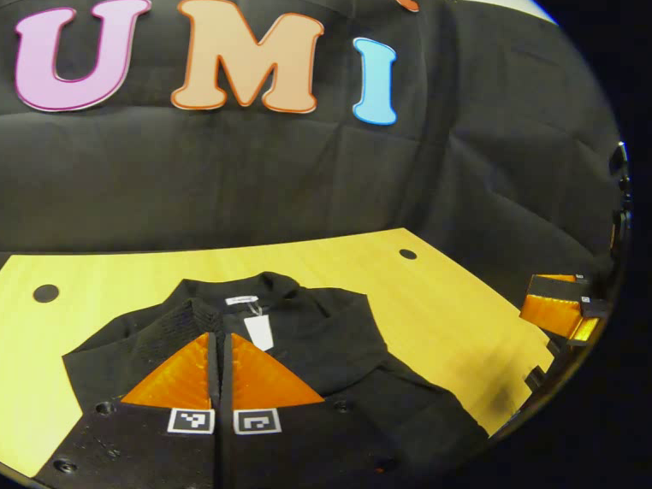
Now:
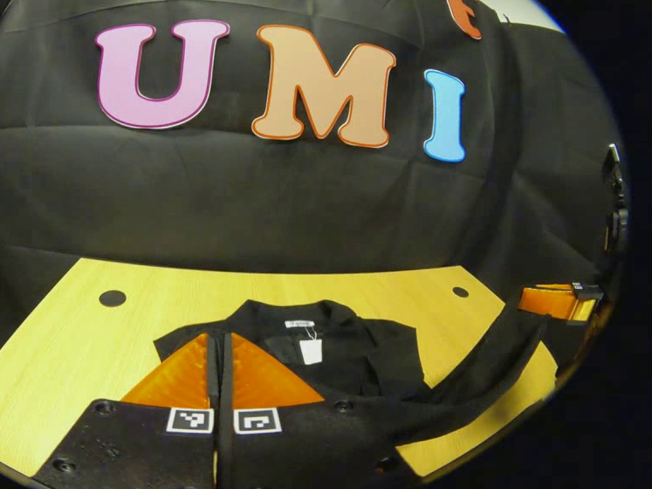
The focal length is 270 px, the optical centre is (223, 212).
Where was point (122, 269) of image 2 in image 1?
[53, 261]
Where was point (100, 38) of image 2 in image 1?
[20, 26]
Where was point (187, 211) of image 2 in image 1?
[111, 193]
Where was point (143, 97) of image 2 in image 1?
[60, 79]
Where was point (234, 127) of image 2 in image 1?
[153, 101]
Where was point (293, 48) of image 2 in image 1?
[215, 19]
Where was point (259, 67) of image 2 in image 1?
[180, 40]
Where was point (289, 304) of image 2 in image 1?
[228, 280]
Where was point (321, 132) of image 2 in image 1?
[244, 100]
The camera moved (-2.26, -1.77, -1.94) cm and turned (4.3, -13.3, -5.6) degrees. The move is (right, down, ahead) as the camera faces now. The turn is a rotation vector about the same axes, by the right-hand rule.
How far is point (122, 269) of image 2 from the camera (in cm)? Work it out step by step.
Same point in image 1: (53, 261)
Lens distortion: too large to triangulate
Depth ≈ 53.8 cm
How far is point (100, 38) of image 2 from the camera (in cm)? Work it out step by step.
Same point in image 1: (20, 26)
Lens distortion: too large to triangulate
Depth ≈ 45.5 cm
